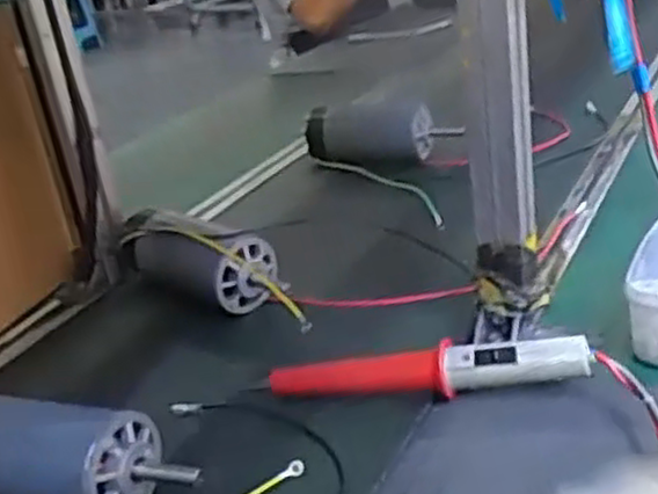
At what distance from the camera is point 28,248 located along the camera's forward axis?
3.035 feet

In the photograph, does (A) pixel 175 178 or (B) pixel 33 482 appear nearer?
(B) pixel 33 482

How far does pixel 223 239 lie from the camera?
0.818 meters

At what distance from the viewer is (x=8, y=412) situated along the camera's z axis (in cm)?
62.9

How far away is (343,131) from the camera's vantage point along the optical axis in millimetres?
1145

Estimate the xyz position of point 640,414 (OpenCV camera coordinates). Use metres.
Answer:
(0.224, 0.121, 0.595)

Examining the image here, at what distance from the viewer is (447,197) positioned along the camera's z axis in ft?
3.368

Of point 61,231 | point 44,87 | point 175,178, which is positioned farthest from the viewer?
point 175,178

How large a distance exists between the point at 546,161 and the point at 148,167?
0.775 m

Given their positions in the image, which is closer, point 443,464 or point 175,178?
point 443,464

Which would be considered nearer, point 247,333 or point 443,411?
point 443,411

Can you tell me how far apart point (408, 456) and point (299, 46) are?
5.334 feet

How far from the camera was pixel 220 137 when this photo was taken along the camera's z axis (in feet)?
5.215

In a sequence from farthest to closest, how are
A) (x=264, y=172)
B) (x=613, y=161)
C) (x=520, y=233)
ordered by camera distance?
(x=264, y=172)
(x=613, y=161)
(x=520, y=233)

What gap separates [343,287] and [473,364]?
0.280 m

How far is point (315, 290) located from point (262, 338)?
0.102 metres

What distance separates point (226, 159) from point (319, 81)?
0.814 ft

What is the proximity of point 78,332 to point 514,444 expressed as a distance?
46.8cm

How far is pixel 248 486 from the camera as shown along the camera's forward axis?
0.599 meters

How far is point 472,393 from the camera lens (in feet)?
2.082

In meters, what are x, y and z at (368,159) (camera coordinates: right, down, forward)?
(0.055, -0.118, 1.149)

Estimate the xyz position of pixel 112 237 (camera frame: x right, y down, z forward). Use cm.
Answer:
(-22.3, -1.1, 92.2)

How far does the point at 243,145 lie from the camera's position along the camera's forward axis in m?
1.595
